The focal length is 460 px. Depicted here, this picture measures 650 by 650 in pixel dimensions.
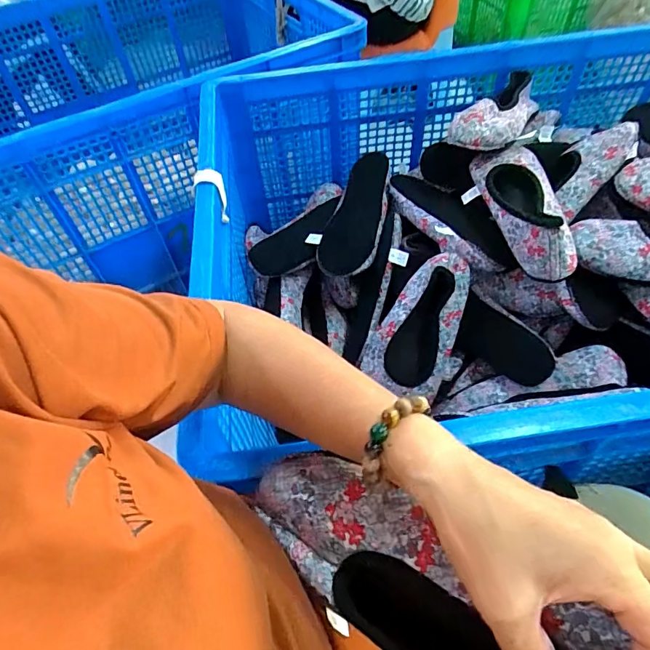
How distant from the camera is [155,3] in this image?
1185 mm

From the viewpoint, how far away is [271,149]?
84.1 cm

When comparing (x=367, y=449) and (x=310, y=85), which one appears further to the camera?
(x=310, y=85)

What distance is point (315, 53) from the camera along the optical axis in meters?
0.832

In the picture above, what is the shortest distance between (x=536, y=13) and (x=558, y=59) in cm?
81.0

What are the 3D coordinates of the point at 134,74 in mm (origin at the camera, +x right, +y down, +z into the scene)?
(-550, -722, 1320)

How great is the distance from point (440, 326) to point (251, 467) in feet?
1.151

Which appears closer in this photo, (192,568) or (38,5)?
(192,568)

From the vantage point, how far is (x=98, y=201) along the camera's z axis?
2.744 ft

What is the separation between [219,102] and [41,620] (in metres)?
0.768

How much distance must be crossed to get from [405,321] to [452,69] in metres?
0.473

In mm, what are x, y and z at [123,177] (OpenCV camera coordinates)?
(-360, -265, 821)

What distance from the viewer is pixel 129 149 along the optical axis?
795 mm

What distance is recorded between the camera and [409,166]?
0.904m

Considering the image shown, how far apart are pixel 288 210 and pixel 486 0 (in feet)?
4.409

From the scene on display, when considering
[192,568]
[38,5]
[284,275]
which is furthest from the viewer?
[38,5]

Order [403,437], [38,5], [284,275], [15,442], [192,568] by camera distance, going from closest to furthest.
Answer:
[15,442], [192,568], [403,437], [284,275], [38,5]

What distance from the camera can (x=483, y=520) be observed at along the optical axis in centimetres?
21.0

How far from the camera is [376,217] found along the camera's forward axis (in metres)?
0.758

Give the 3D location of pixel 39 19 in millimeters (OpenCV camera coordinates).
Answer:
(-707, -757, 1134)

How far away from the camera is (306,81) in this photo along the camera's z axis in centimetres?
76.3

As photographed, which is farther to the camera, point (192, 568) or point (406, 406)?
point (406, 406)

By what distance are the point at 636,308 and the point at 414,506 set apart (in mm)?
509
